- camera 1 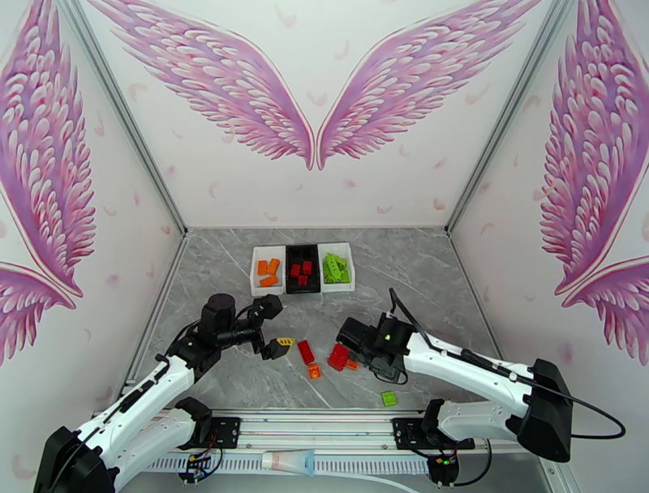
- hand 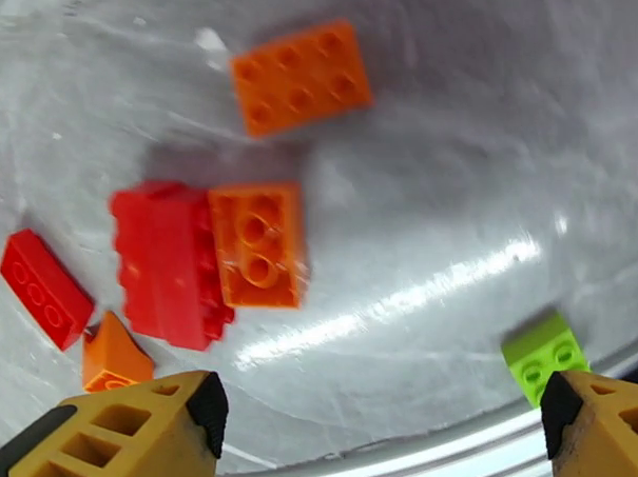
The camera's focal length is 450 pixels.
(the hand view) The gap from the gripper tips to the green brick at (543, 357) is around 10.8 centimetres.
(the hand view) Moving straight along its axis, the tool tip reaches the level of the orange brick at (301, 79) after 9.6 centimetres.
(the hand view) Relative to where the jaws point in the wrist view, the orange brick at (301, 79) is 4.5 centimetres up.
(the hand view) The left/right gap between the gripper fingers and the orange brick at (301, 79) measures 3.0 centimetres left.
